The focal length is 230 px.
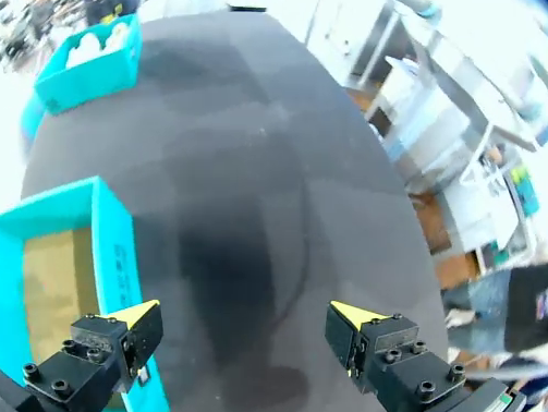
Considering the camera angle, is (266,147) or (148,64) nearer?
(266,147)

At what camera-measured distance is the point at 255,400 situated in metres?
0.284

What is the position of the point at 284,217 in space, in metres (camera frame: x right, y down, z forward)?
(0.021, 0.021, 0.432)

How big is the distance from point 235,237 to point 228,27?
0.906 metres

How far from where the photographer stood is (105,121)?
43.7cm

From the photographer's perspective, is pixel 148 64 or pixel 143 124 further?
pixel 148 64

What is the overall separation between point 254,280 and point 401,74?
136.2cm

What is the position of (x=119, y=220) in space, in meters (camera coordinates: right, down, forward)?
(-0.236, 0.020, 0.297)

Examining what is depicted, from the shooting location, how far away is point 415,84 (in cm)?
73.3

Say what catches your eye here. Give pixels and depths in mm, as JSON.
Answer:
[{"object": "bare cardboard floor", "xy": [51, 283], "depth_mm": 259}]

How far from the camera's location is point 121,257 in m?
0.274

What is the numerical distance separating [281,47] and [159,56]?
0.448 meters

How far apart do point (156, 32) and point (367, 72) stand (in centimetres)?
194.0

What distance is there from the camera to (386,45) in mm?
1578

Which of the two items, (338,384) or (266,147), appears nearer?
(338,384)

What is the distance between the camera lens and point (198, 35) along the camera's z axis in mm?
690

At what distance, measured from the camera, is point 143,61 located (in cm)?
56.4

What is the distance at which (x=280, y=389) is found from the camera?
300mm
